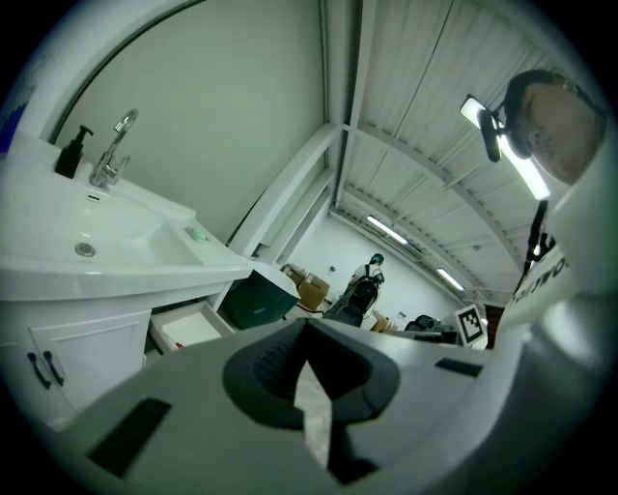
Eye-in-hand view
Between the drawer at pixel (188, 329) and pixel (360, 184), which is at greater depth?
Out of the drawer at pixel (188, 329) and pixel (360, 184), the one further from the camera is pixel (360, 184).

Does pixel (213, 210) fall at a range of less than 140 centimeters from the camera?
Yes.

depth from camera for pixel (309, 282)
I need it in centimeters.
Pixel (309, 282) has a depth from the camera of 307.8 centimeters.

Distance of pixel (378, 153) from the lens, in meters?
The camera sees pixel (378, 153) at a depth of 1.936 meters.

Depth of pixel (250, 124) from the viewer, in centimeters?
In this image, the depth of pixel (250, 124) is roughly 82.7 centimeters.

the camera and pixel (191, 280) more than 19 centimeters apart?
Yes.

